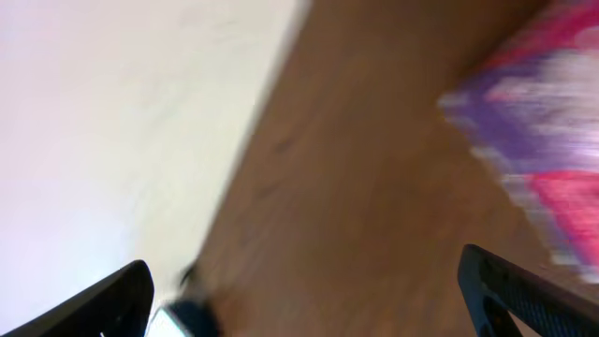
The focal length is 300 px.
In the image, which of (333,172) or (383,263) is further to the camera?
(333,172)

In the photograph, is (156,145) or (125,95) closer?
(125,95)

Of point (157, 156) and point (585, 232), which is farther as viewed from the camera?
point (157, 156)

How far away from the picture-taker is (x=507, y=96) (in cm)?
23.0

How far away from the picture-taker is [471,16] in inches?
9.85

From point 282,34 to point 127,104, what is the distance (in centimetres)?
20.5

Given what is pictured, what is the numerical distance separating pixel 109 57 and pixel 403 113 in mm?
300

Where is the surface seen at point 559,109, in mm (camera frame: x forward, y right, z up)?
(207, 181, 39)

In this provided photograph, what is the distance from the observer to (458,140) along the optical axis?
10.09 inches

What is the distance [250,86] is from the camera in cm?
41.3

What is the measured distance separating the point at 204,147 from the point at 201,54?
0.134m

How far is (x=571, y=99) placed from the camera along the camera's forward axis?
20.3 cm

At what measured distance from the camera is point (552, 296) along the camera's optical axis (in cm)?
6.6

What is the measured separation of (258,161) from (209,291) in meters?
0.287

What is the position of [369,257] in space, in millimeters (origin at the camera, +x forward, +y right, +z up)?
(319, 76, -95)

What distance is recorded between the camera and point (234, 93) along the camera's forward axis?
1.332 ft

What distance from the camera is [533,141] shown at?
0.217 metres
